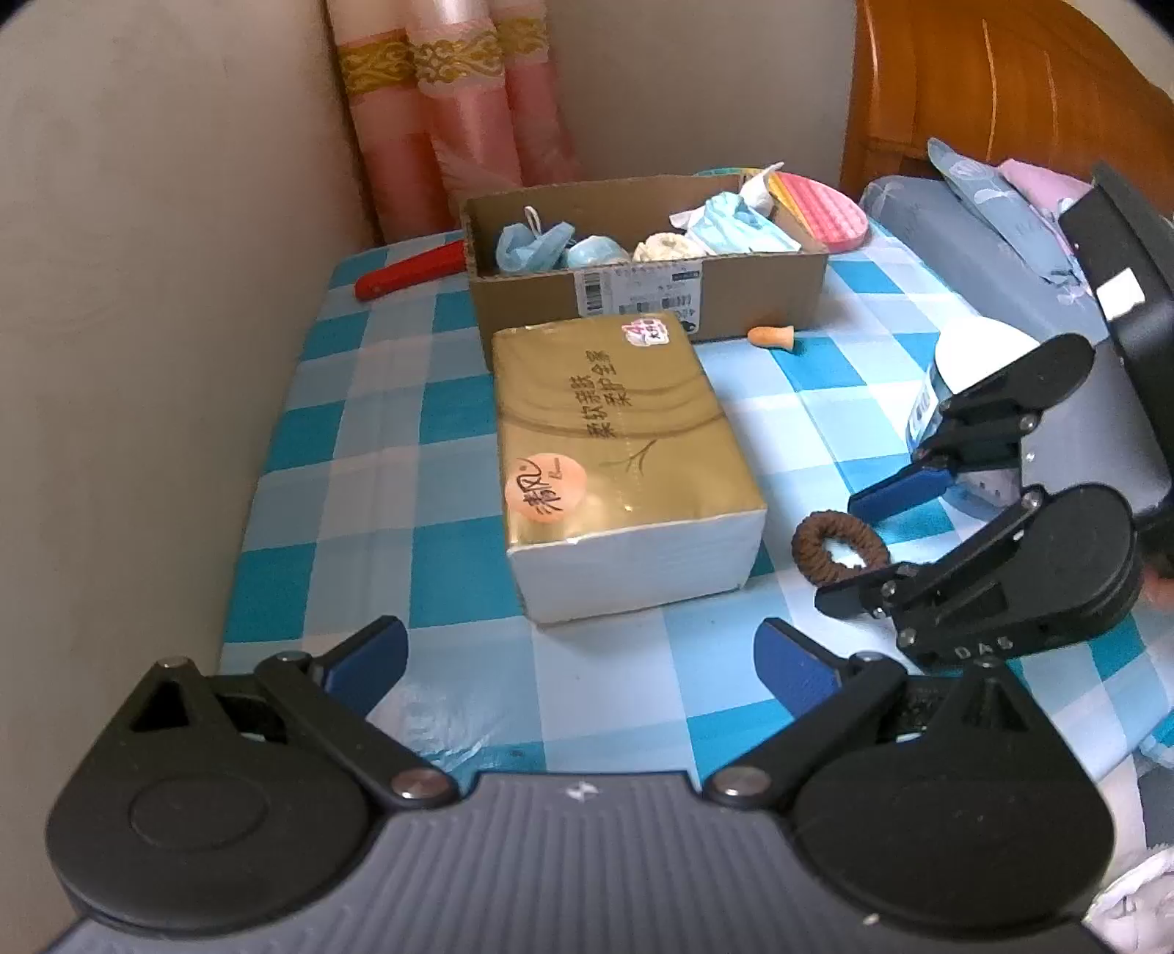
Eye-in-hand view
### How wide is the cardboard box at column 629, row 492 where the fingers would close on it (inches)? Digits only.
3.6

